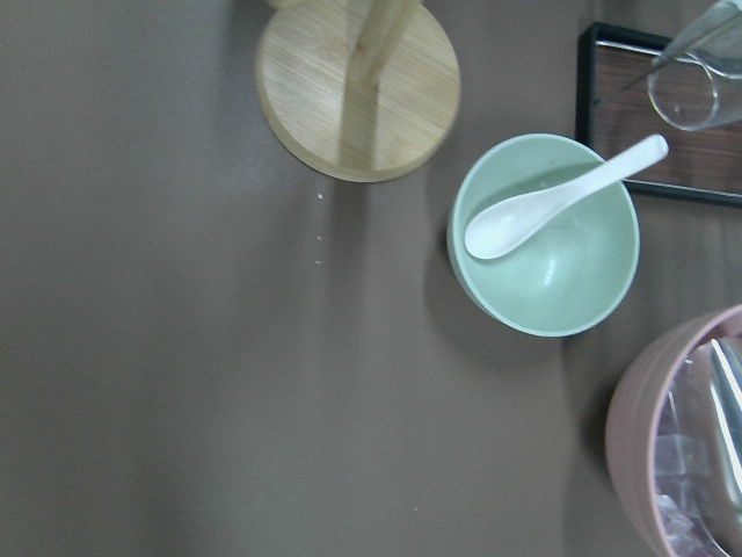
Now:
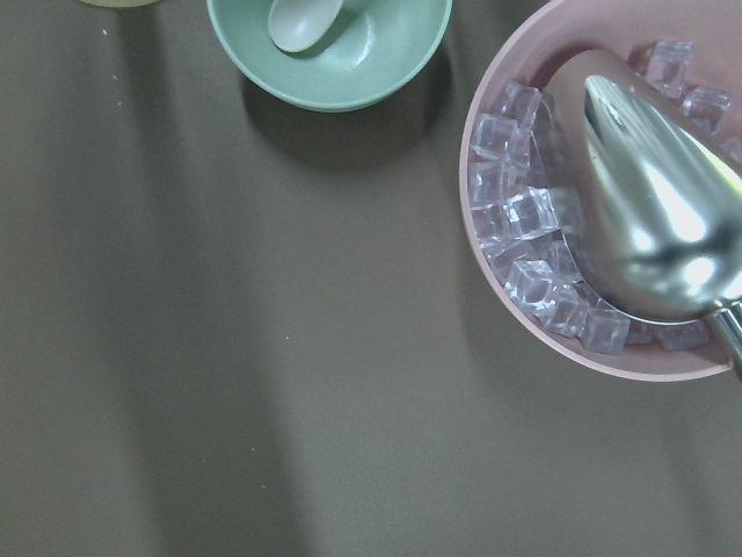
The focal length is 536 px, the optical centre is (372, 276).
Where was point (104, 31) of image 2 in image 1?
[320, 195]
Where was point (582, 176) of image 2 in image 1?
[709, 449]
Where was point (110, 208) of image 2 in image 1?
[283, 356]
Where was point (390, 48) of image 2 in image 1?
[555, 282]
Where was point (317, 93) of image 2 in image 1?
[497, 308]
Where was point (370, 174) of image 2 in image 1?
[511, 379]
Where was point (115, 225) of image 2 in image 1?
[283, 373]
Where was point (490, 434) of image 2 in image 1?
out of view
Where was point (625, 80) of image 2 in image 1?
out of view
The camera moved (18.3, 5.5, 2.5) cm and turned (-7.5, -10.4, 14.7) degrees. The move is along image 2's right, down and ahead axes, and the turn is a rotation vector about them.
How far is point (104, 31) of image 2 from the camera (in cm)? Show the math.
In image 1: (320, 195)
Lens distortion: small
Without the rotation = (320, 195) rotated by (7.5, 10.4, -14.7) degrees = (388, 126)
Parallax in x = 388 - 104 = 284 px
Pixels from centre = 388 - 372 = 16 px
Depth = (focal length · move right - pixels from centre · move ahead) / parallax = (536 · 18.3 - 16 · 2.5) / 284 = (9808.8 - 40) / 284 = 9768.8 / 284 = 34.4 cm
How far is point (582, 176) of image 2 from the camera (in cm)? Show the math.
In image 1: (709, 449)
Lens distortion: small
Without the rotation = (709, 449) rotated by (7.5, 10.4, -14.7) degrees = (882, 280)
Parallax in x = 882 - 582 = 300 px
Pixels from centre = 882 - 372 = 510 px
Depth = (focal length · move right - pixels from centre · move ahead) / parallax = (536 · 18.3 - 510 · 2.5) / 300 = (9808.8 - 1275) / 300 = 8533.8 / 300 = 28.4 cm
